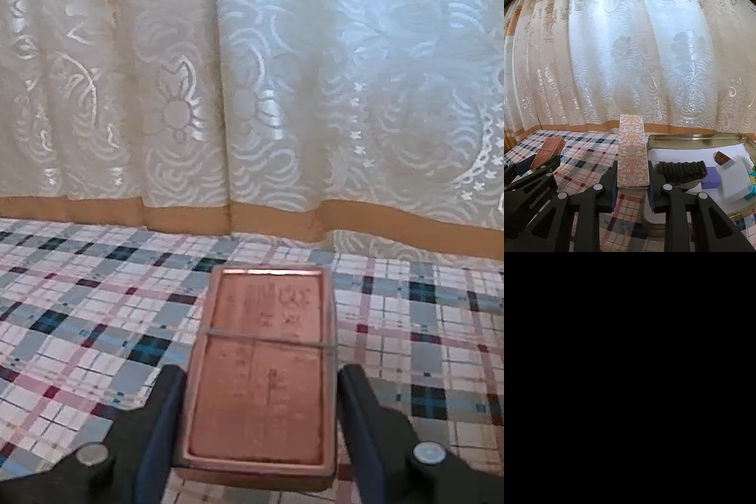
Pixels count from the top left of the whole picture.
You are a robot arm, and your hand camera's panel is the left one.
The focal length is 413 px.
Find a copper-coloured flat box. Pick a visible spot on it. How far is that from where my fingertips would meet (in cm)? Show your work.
Where the fingertips would meet: at (260, 379), depth ≈ 13.1 cm
Copper-coloured flat box: at (258, 373), depth ≈ 11.3 cm
Ahead = object depth - fingertip depth = 11.3 - 13.1 = -1.8 cm
Right of the fingertips ≈ -0.1 cm
Down from the fingertips ≈ -0.6 cm
Straight-line distance = √(ahead² + right² + down²) = √((-1.8)² + (-0.1)² + (-0.6)²) = 1.9 cm
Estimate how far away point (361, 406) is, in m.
0.096
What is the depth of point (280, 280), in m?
0.139
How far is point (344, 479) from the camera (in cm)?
16.9
